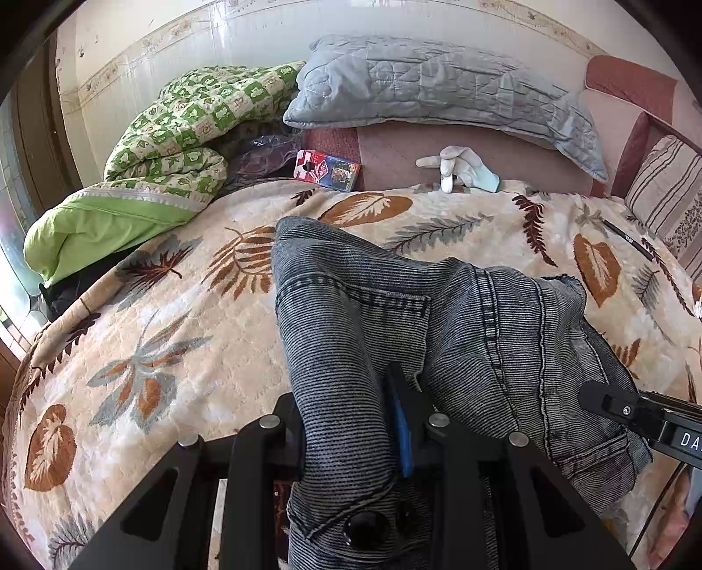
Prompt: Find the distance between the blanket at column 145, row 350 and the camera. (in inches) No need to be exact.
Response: 9 in

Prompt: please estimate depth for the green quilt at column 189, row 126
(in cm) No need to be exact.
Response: 33 cm

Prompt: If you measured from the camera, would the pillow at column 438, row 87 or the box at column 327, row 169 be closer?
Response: The pillow

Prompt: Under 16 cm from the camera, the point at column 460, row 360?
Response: Yes

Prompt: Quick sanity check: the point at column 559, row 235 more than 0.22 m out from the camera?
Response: Yes

